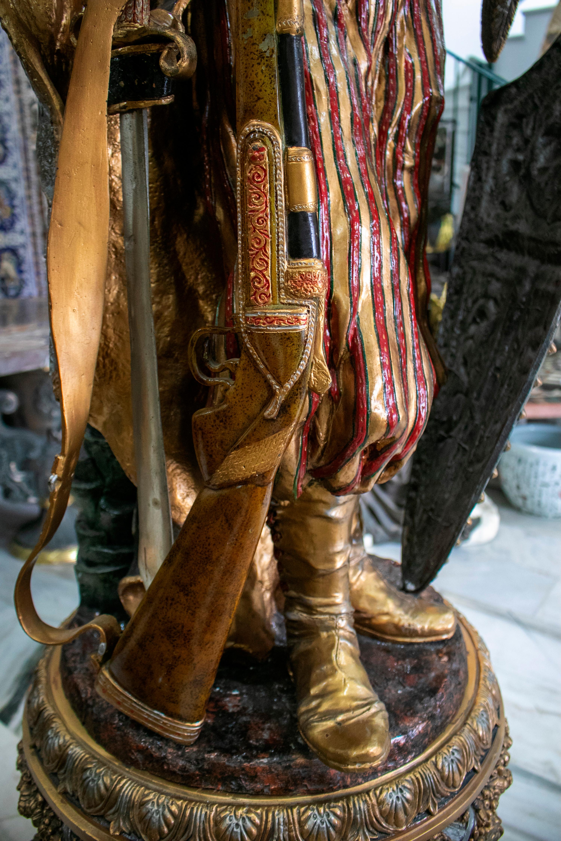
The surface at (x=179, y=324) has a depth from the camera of 104.8 cm.
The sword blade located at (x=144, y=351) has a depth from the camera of 99.2 cm.
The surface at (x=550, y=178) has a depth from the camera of 101.8 cm.
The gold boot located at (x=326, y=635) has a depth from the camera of 106.1 cm.
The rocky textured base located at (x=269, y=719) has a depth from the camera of 104.4 cm.
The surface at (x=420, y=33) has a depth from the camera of 101.7 cm.
